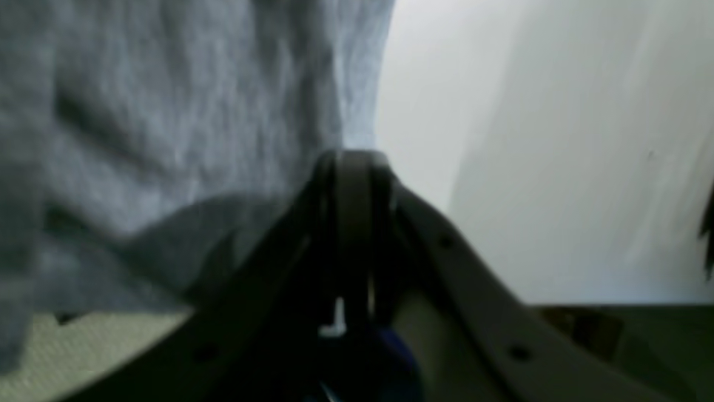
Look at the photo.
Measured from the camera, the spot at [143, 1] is 10.0 centimeters away.
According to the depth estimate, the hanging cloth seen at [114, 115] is 10.3 centimeters from the camera.
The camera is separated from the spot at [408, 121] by 16.3 centimeters.
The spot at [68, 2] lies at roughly 9.1 centimeters from the camera.
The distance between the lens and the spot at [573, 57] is 22.5 centimeters.
